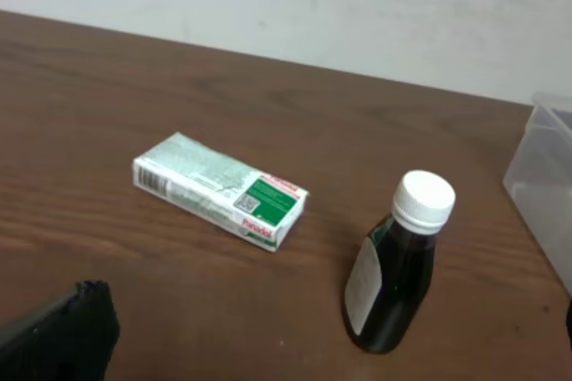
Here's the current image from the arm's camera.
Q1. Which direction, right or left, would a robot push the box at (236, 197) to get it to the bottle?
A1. Right.

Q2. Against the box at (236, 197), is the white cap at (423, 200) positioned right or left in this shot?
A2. Right.

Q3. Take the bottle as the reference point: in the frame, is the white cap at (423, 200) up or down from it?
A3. Up.

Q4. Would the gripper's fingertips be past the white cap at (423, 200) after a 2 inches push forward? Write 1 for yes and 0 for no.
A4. 0

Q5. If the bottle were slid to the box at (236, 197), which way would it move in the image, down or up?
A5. Up.

